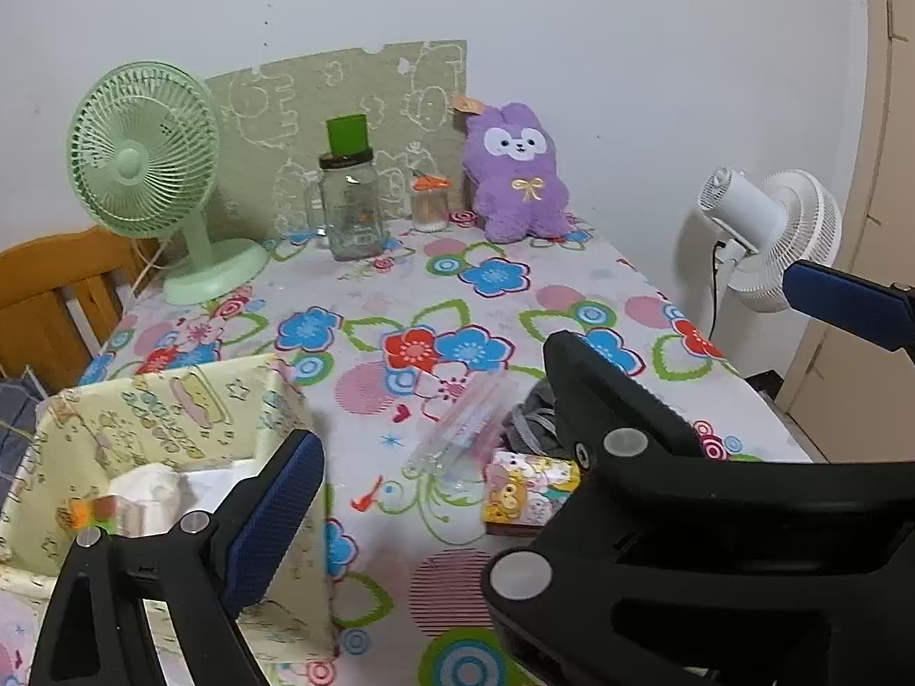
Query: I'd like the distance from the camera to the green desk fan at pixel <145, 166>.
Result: ~32.8 centimeters
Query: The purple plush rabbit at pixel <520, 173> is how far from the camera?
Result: ~54.9 centimeters
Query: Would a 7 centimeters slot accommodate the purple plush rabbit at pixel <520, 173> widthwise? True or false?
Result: false
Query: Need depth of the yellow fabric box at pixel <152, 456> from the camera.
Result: ~22.5 centimeters
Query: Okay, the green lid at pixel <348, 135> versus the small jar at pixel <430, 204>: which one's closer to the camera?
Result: the green lid
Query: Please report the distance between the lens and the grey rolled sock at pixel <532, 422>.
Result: ~25.7 centimeters
